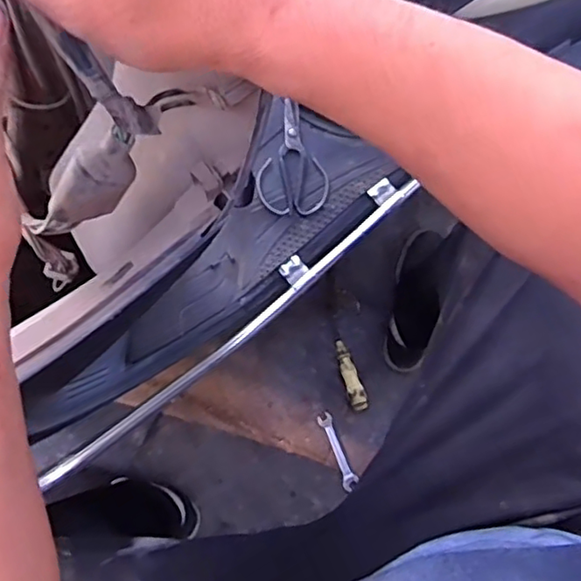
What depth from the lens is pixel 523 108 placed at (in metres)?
0.26

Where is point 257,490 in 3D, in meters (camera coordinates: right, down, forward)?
(-0.056, 0.341, 1.017)

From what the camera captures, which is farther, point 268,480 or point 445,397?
point 268,480

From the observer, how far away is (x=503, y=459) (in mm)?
557

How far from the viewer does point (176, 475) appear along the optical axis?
1037 mm

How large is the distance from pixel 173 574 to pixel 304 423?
54.6 cm

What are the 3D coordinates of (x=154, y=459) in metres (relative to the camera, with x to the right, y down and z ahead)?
(-0.239, 0.297, 1.047)

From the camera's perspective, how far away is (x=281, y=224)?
0.90 metres

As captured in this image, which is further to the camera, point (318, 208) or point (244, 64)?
point (318, 208)

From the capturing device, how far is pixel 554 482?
21.88 inches

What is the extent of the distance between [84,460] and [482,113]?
1.669 feet

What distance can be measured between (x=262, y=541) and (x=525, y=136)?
1.444ft

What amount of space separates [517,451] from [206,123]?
1.355 ft

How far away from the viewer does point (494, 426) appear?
1.843ft

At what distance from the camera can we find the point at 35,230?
1.282 feet

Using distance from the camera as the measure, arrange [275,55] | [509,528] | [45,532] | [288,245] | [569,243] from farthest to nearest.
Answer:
[288,245], [509,528], [45,532], [569,243], [275,55]

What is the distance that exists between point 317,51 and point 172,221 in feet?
0.55

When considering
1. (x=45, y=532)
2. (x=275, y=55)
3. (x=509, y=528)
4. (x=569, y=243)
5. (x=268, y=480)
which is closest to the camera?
(x=275, y=55)

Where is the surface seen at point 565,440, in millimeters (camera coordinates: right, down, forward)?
(259, 141, 561)

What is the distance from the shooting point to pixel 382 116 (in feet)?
0.88

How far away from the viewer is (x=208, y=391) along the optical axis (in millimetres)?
1084

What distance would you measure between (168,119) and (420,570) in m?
0.36

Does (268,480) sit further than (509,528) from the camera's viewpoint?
Yes
